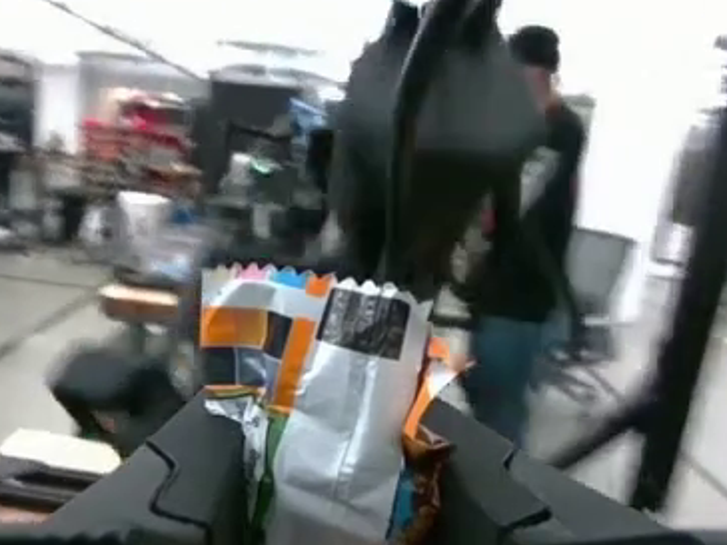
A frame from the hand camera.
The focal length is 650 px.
(1) pixel <380, 86> vs pixel <236, 466>, which is further away
Solution: Pixel <380, 86>.
(2) Report the depth value at pixel <20, 186>.
Solution: Roughly 16.2ft.
(3) Determine whether pixel <2, 164> or pixel <280, 508> is closer to the camera.
Solution: Pixel <280, 508>.
(4) What's the range from the camera to pixel <110, 42>?
Solution: Roughly 15.1ft.
(5) what is distance of pixel <54, 84> to the camera
Solution: Roughly 15.6ft.
